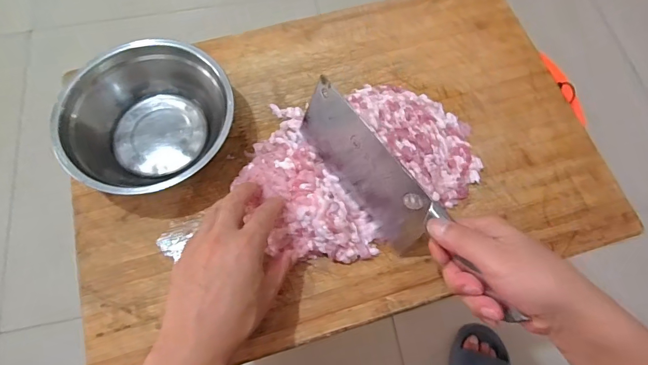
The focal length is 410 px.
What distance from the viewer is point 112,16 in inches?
49.24

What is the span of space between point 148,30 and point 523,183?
1235 mm

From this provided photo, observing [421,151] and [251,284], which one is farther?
[421,151]

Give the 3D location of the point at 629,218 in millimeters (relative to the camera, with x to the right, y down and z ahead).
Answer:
(335, 39, 446)

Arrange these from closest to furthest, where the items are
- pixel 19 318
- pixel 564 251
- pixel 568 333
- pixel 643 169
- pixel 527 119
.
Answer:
pixel 568 333 < pixel 564 251 < pixel 527 119 < pixel 19 318 < pixel 643 169

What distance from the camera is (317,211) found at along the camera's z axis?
0.408m

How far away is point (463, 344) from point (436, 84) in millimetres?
542

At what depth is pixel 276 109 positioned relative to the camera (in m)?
0.490

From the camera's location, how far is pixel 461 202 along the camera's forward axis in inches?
17.71

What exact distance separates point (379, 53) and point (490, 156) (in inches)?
7.59

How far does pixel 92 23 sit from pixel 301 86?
1.046 meters

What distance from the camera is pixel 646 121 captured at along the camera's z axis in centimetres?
102.7

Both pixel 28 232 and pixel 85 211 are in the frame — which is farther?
pixel 28 232

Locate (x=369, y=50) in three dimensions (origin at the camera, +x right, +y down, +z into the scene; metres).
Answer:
(0.060, -0.173, 0.533)

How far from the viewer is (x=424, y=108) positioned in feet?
1.607

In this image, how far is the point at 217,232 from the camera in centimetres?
35.1

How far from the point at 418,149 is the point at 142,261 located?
0.323 meters

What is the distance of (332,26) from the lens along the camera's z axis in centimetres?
54.1

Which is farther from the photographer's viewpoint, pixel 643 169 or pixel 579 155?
pixel 643 169

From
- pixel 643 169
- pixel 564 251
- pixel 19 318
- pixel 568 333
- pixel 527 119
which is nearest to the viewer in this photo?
pixel 568 333

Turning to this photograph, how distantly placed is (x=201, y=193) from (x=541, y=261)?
34.0 cm

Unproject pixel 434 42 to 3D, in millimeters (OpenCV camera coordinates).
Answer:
(146, -186, 539)

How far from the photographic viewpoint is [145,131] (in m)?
0.483
